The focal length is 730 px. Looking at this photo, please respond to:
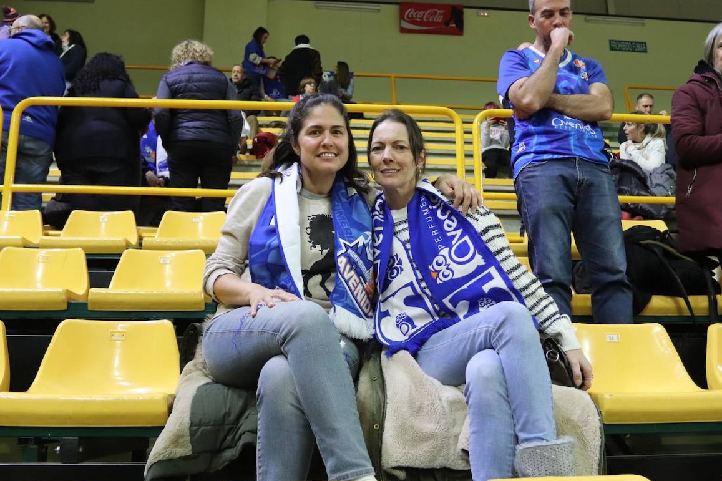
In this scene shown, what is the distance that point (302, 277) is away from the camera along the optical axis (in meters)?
1.64

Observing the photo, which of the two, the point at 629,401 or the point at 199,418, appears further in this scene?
the point at 629,401

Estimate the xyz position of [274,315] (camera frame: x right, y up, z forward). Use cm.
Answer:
(-17, -15, 145)

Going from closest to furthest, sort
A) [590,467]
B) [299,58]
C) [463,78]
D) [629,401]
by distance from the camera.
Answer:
[590,467], [629,401], [299,58], [463,78]

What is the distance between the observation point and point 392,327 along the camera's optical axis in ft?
5.47

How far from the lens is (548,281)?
2.10 metres

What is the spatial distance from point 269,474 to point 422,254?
637mm

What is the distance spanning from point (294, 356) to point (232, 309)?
26 cm

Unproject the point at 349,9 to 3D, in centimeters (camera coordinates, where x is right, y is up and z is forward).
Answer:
(-15, 298, 942)

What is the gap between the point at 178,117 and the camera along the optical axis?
354 cm

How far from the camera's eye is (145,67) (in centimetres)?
861

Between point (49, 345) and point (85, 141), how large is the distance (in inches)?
71.1

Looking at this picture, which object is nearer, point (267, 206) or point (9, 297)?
point (267, 206)

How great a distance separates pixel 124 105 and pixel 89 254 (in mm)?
716

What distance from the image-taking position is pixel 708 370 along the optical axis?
82.9 inches

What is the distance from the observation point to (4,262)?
8.36 feet

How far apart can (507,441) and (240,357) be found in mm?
552

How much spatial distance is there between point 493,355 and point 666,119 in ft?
6.97

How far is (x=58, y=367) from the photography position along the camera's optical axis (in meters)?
1.90

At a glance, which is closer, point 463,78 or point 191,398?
point 191,398

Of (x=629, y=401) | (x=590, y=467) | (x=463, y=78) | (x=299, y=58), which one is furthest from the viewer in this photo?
(x=463, y=78)

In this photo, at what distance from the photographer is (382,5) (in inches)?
374

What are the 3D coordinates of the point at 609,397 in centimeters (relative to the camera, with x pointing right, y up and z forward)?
(58, -37, 169)
